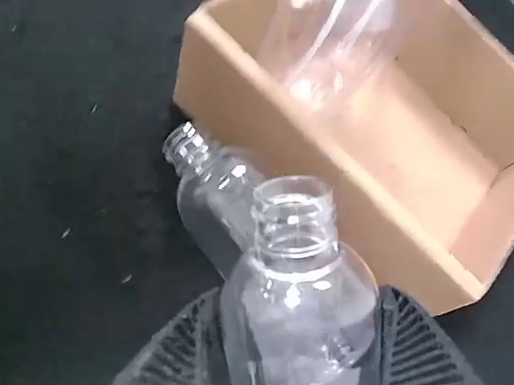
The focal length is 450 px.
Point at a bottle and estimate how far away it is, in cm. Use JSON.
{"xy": [299, 295], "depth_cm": 10.2}
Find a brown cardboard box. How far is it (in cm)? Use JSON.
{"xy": [439, 164], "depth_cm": 26.3}
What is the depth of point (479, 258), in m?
0.20
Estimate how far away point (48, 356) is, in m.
0.15
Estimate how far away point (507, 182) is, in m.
0.25
